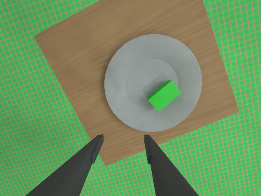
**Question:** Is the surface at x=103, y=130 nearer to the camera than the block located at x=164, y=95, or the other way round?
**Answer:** The block located at x=164, y=95.

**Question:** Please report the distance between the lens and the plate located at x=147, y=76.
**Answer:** About 8 inches.

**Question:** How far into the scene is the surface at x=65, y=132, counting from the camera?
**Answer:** About 9 inches.

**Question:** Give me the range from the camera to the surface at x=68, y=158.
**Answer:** About 10 inches.

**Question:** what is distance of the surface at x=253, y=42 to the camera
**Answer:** About 8 inches.

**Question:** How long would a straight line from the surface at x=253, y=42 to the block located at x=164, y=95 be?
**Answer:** About 7 inches.

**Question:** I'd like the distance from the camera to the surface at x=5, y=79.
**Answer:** About 9 inches.

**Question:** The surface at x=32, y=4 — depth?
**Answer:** About 8 inches.

